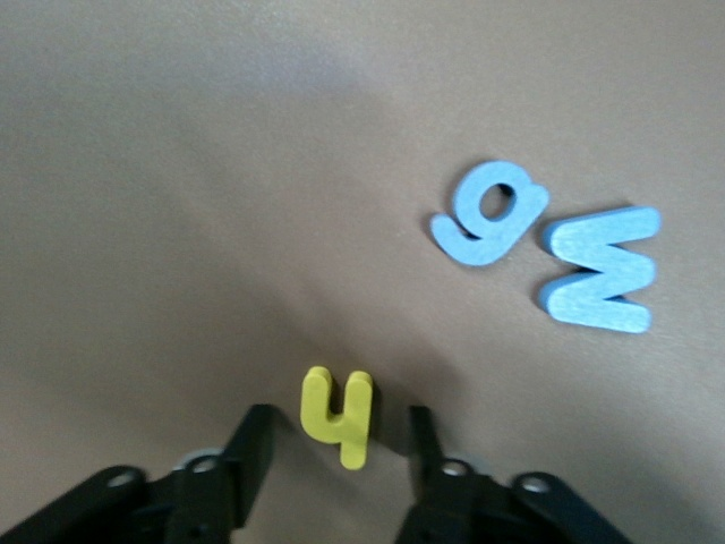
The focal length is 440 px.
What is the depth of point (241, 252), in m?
0.144
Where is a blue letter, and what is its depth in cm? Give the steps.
Pixel: (585, 297)
Edge pixels: (592, 325), (603, 213)
Apparent span = sqrt((603 - 592)**2 + (325 - 213)**2) = 113 px
True span ~ 3.4 cm
Distance from the camera = focal length * true span / apparent span = 440 * 3.4 / 113 = 13.2 cm
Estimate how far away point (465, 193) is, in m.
0.131
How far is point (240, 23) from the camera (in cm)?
13.0
